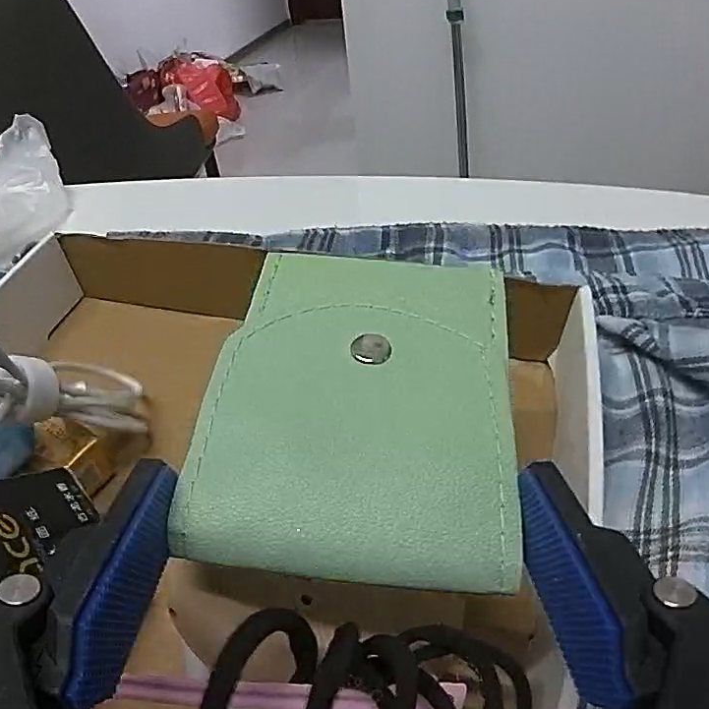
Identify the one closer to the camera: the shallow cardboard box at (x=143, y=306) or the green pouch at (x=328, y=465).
green pouch
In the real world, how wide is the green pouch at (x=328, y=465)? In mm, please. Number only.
69
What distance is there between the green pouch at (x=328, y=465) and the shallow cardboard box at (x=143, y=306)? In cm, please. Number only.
18.7
